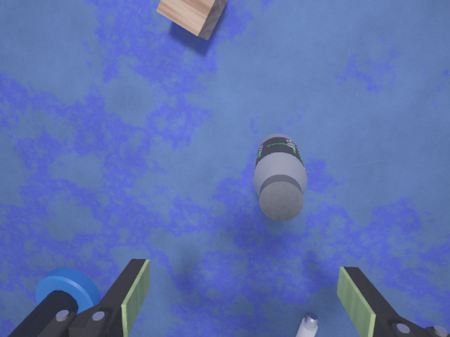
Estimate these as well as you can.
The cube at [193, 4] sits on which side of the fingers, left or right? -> Left
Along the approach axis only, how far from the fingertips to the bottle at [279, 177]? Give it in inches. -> Approx. 1.6 inches
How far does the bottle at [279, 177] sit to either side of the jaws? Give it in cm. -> 2.6 centimeters right
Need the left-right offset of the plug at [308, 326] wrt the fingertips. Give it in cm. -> 8.7 centimeters right
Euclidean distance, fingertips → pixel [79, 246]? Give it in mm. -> Approx. 307 millimeters
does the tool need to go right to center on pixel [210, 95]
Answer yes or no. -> No
